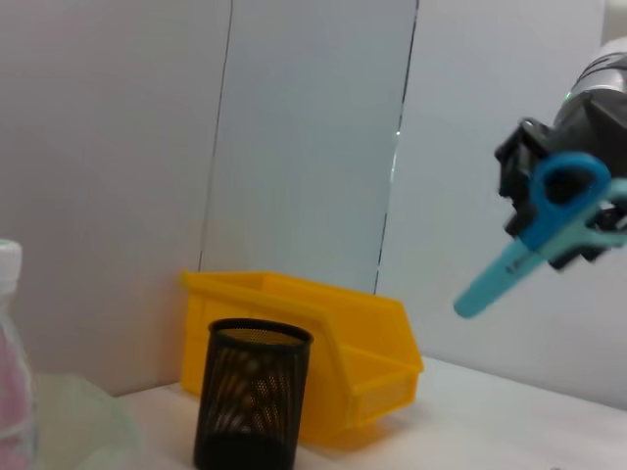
how far away is the surface at (200, 308) from the camera in this shot -> 59.1 centimetres
the depth at the yellow bin at (333, 353)? -> 49.6 centimetres
How far does the camera sit from the pen holder at (250, 397)? -> 43.4 centimetres
Calculate the distance from the pen holder at (250, 397) to the yellow bin at (333, 353). -> 9.0 centimetres
Now find how far the surface at (460, 77) is from the surface at (556, 442). -> 54.3 centimetres
what is distance between the surface at (95, 21) and the surface at (200, 308) -> 27.7 centimetres
